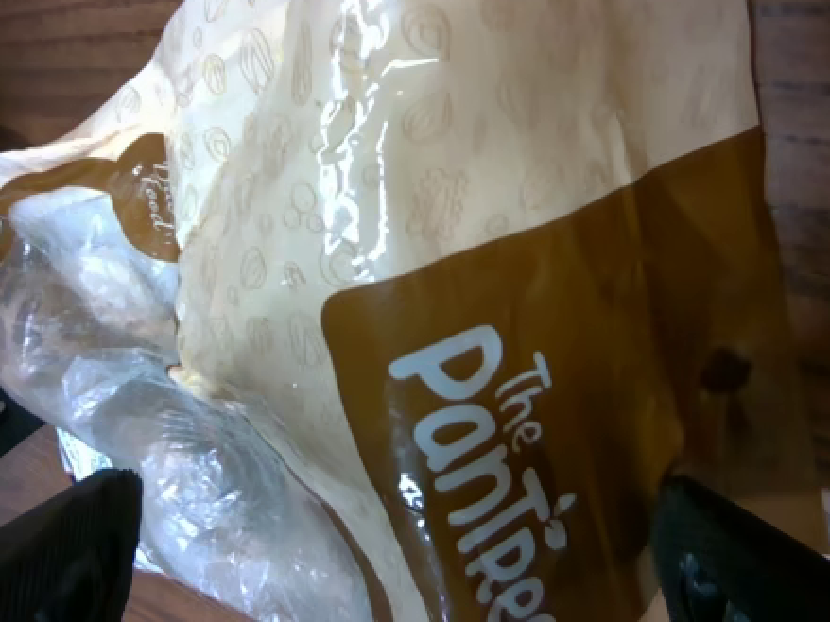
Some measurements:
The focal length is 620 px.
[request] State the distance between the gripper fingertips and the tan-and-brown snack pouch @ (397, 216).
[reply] ~5.3 cm
